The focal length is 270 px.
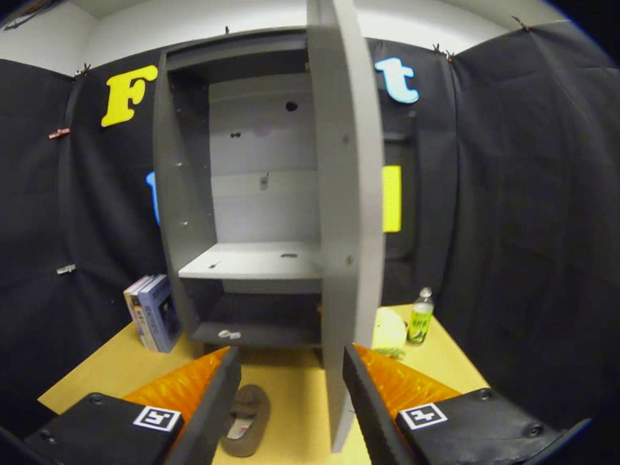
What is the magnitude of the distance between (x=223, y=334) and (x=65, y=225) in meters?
0.805

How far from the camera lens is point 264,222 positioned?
82.3 cm

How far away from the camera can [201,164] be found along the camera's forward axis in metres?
0.700

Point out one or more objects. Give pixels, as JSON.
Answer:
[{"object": "wooden table", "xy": [293, 441]}]

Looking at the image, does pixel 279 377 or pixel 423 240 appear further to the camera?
pixel 423 240

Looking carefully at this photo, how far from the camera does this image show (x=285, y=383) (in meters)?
0.556

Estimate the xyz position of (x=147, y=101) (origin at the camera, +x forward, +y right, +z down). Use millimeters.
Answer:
(754, -591, -568)

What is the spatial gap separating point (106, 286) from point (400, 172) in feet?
4.391

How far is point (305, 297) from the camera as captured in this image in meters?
0.833

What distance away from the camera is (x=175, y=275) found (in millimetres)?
557

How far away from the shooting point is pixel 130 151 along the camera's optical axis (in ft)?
2.599

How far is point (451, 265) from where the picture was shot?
1.190 meters

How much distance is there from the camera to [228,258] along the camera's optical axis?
26.51 inches

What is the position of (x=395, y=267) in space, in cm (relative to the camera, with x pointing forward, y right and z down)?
(117.5, 39.4, 17.9)

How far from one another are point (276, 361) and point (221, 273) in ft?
1.072

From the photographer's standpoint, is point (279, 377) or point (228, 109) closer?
point (279, 377)

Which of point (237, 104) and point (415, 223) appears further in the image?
point (415, 223)

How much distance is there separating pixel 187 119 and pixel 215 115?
0.167 meters
